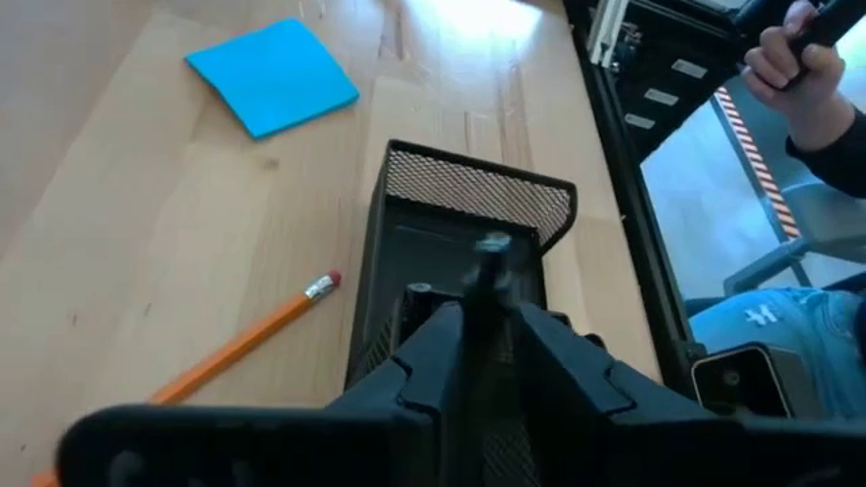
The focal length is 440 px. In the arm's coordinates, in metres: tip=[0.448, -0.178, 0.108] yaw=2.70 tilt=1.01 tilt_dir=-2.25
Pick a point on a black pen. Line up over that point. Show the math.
Black pen: at (483, 276)
Where the gripper would land: (477, 324)
Gap right in the picture ≈ -0.003 m
Gap up in the picture ≈ 0.005 m
Picture right, in the arm's axes = (cos(yaw), sin(yaw)) = (cos(2.70), sin(2.70)) = (-0.904, 0.427)
Picture up, in the arm's axes = (-sin(yaw), cos(yaw)) = (-0.427, -0.904)
Move = gap right × picture right + gap up × picture up = -0.003 × (-0.904, 0.427) + 0.005 × (-0.427, -0.904) = (0.001, -0.006) m
Goal = tip + move = (0.448, -0.178) + (0.001, -0.006) = (0.449, -0.184) m
Distance to move = √(0.001² + (-0.006)²) = 0.006 m
Lined up to begin with (within 0.02 m)? 0.006 < 0.02, so yes
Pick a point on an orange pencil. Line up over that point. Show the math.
Orange pencil: at (251, 337)
Where the gripper would land: (477, 324)
Gap right in the picture ≈ -0.059 m
Gap up in the picture ≈ 0.031 m, ignoring height (the point only appears below the landing spot because of the viewpoint)
Picture right, in the arm's axes = (cos(yaw), sin(yaw)) = (cos(2.70), sin(2.70)) = (-0.904, 0.427)
Picture up, in the arm's axes = (-sin(yaw), cos(yaw)) = (-0.427, -0.904)
Move = gap right × picture right + gap up × picture up = -0.059 × (-0.904, 0.427) + 0.031 × (-0.427, -0.904) = (0.040, -0.053) m
Goal = tip + move = (0.448, -0.178) + (0.040, -0.053) = (0.488, -0.231) m
Distance to move = √(0.040² + (-0.053)²) = 0.066 m
Lined up to begin with (within 0.02 m)? 0.066 ≥ 0.02, so no
